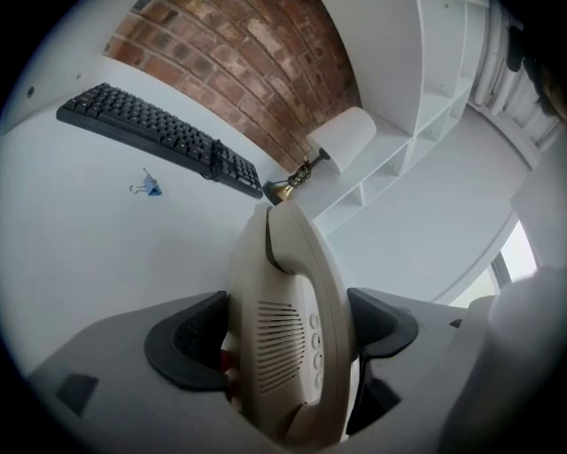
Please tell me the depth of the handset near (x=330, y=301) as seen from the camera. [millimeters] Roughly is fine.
65 mm

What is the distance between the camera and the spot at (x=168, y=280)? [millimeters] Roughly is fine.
97 mm

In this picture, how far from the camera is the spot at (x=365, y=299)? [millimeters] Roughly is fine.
64 mm

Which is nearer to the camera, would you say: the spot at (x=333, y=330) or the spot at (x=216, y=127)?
the spot at (x=333, y=330)

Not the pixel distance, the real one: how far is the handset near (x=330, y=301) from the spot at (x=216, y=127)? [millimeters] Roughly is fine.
414 mm

